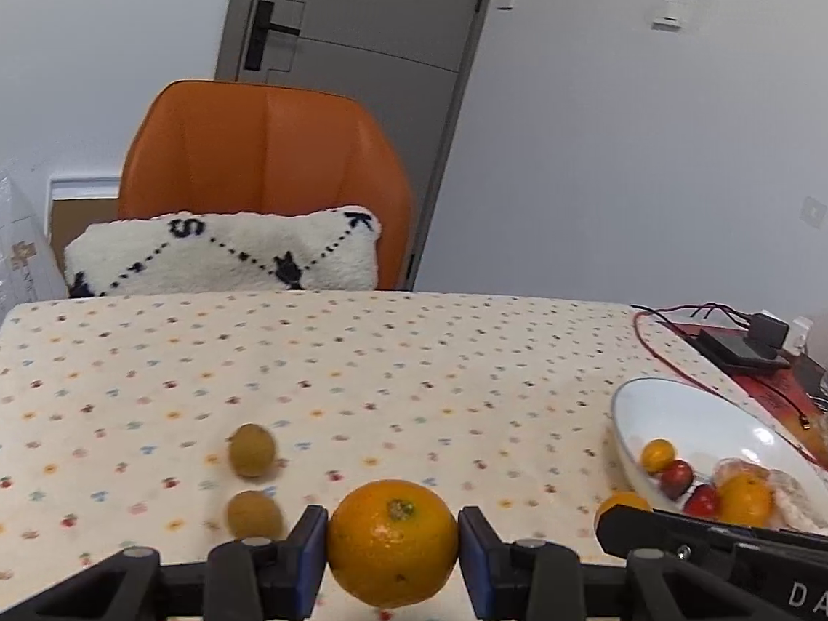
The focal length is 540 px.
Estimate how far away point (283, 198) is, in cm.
84.2
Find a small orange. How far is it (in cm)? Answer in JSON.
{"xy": [744, 497], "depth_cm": 29.3}
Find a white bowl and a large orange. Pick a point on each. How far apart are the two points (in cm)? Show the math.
White bowl: at (707, 431), depth ≈ 39.5 cm
Large orange: at (392, 536), depth ≈ 13.0 cm
Gap in the image plane ≈ 25.9 cm
Depth gap = 39.5 - 13.0 = 26.5 cm
Straight-line distance = √(gap in the image plane² + depth gap²) = √(25.9² + 26.5²) = 37.1 cm
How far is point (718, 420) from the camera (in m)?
0.397
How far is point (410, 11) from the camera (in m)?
1.531
